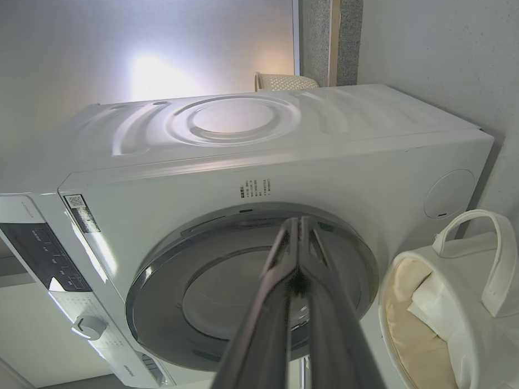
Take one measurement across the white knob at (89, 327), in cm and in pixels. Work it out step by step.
Actual size ≈ 5.8 cm
Endpoints: (76, 320), (102, 334)
Size in pixels = √((102 − 76)² + (334 − 320)²) = 30 px
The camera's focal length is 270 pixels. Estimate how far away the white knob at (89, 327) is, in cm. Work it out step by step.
Distance = focal length × actual size / size in pixels = 270 × 5.8 / 30 = 52.2 cm
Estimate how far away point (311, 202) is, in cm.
46.2
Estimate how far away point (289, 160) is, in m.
0.41
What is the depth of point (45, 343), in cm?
148.7
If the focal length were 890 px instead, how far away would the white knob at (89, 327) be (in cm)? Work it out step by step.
Distance = focal length × actual size / size in pixels = 890 × 5.8 / 30 = 172.1 cm
